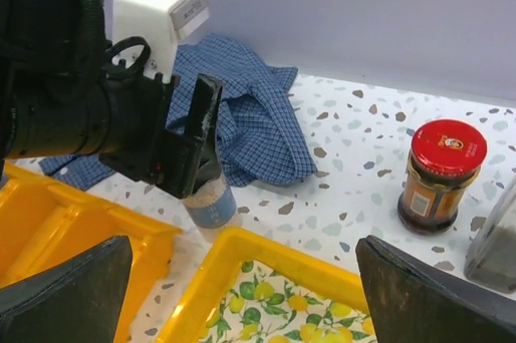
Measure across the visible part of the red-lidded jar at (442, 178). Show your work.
Real size: about 5.8 cm
Opposite edges: (407, 163), (465, 188)
Apparent size = sqrt((465 - 407)^2 + (188 - 163)^2) = 63 px
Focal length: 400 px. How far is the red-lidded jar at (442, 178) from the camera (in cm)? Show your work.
Depth = focal length * real size / apparent size = 400 * 5.8 / 63 = 36.8 cm
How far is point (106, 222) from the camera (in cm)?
53.1
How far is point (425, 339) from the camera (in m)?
0.093
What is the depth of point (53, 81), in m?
0.230
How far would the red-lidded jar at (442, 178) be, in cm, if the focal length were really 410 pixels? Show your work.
Depth = focal length * real size / apparent size = 410 * 5.8 / 63 = 37.7 cm
